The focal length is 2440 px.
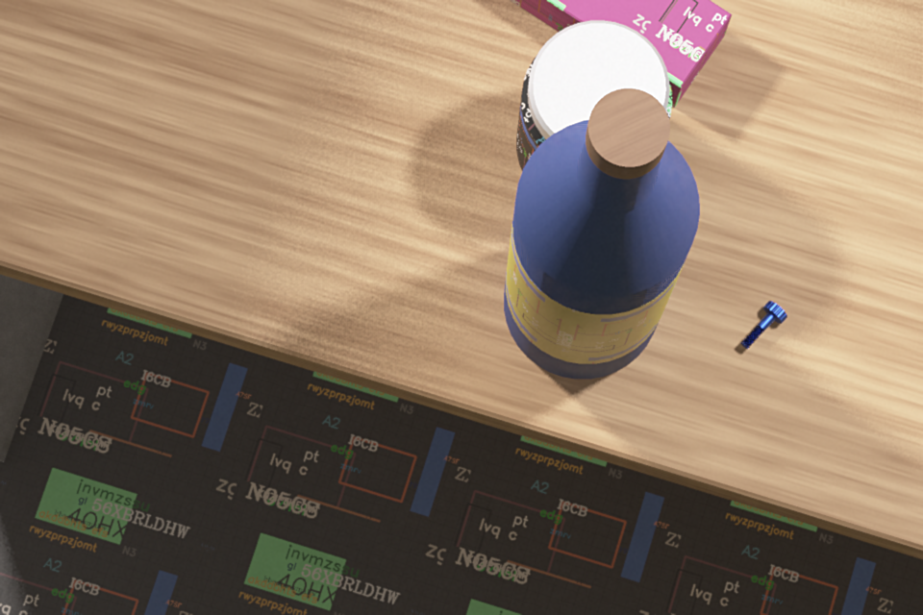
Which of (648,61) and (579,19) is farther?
(579,19)

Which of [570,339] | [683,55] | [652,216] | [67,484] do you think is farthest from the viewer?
[67,484]

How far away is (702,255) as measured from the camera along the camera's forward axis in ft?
3.91

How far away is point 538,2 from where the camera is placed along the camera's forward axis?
1.19 m

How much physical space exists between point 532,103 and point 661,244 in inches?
5.84

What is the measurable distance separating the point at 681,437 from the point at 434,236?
155 mm

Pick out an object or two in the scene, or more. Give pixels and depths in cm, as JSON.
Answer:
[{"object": "bottle", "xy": [599, 237], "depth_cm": 96.4}]

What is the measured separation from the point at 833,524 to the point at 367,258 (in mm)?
258

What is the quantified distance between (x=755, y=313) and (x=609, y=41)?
0.16 metres

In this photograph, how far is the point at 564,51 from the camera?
1.11 metres

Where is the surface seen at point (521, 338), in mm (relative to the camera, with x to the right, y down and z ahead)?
(28, 15, 1156)

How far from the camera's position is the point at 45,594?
6.736ft

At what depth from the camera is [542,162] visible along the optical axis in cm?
98.9

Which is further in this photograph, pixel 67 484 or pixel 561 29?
pixel 67 484

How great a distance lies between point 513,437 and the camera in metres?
2.08

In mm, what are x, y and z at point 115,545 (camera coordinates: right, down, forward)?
(-292, 201, 2062)

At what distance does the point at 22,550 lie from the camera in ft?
6.76

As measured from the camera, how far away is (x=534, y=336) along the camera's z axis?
1125 mm
